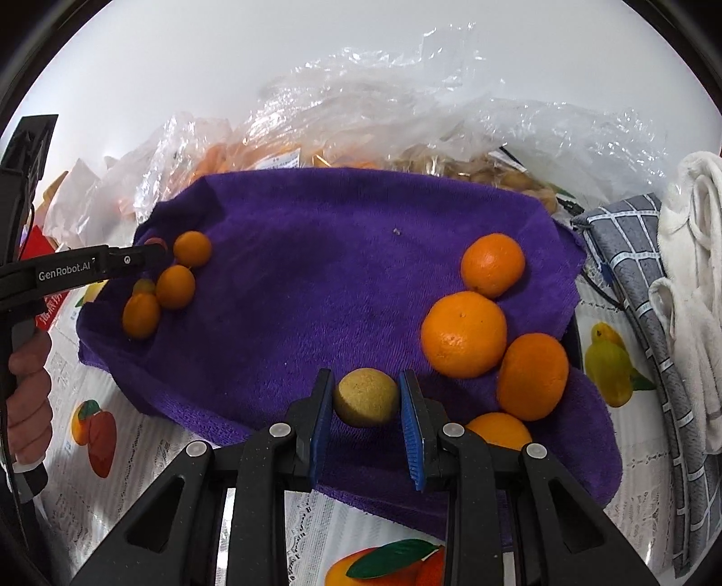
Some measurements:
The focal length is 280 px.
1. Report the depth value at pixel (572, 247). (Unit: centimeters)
17.1 centimeters.
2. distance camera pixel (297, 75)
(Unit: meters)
0.214 meters.
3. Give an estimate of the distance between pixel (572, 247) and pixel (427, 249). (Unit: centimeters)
12.1 centimeters.
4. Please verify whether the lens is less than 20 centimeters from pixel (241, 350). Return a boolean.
True
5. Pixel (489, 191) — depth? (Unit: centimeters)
18.3 centimeters.
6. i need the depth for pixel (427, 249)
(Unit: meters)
0.191 meters.
